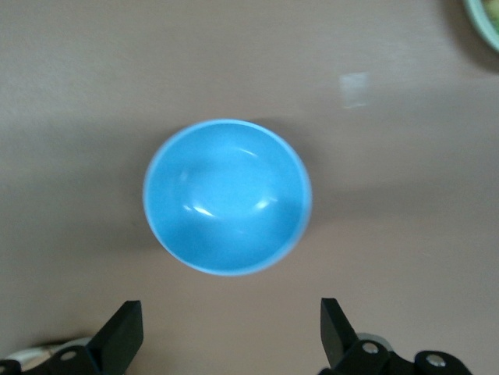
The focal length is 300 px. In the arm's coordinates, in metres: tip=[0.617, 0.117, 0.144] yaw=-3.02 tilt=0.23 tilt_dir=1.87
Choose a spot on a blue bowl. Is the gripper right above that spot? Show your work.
Blue bowl: pixel (228, 193)
Going straight down, the gripper lands at: (235, 213)
Gap right in the image ≈ -0.006 m
Gap up in the image ≈ 0.020 m
Image right, in the arm's axes = (cos(yaw), sin(yaw)) = (cos(-3.02), sin(-3.02)) = (-0.993, -0.121)
Image up, in the arm's axes = (-sin(yaw), cos(yaw)) = (0.121, -0.993)
Move = gap right × image right + gap up × image up = -0.006 × (-0.993, -0.121) + 0.020 × (0.121, -0.993) = (0.008, -0.019) m
Goal = tip + move = (0.617, 0.117) + (0.008, -0.019) = (0.625, 0.098) m
Distance to move = √(0.008² + (-0.019)²) = 0.021 m
Lined up (within 0.02 m)? 0.021 ≥ 0.02, so no
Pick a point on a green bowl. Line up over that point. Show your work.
Green bowl: pixel (479, 16)
Going straight down, the gripper lands at: (235, 213)
Gap right in the image ≈ 0.201 m
Gap up in the image ≈ 0.166 m
Image right, in the arm's axes = (cos(yaw), sin(yaw)) = (cos(-3.02), sin(-3.02)) = (-0.993, -0.121)
Image up, in the arm's axes = (-sin(yaw), cos(yaw)) = (0.121, -0.993)
Move = gap right × image right + gap up × image up = 0.201 × (-0.993, -0.121) + 0.166 × (0.121, -0.993) = (-0.180, -0.189) m
Goal = tip + move = (0.617, 0.117) + (-0.180, -0.189) = (0.437, -0.072) m
Distance to move = √((-0.180)² + (-0.189)²) = 0.261 m
Lined up to begin with (within 0.02 m)? 0.261 ≥ 0.02, so no
